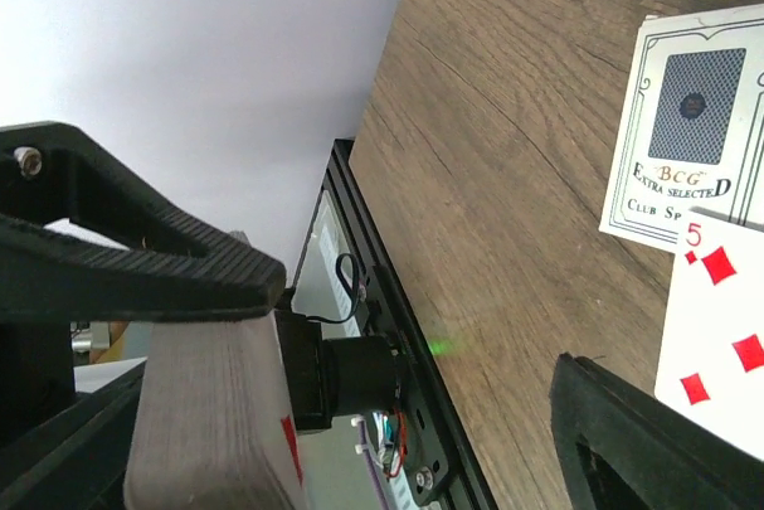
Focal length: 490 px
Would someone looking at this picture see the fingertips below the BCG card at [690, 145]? yes
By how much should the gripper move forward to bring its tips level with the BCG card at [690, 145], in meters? 0.103
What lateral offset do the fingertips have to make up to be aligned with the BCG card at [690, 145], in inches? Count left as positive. -4.7
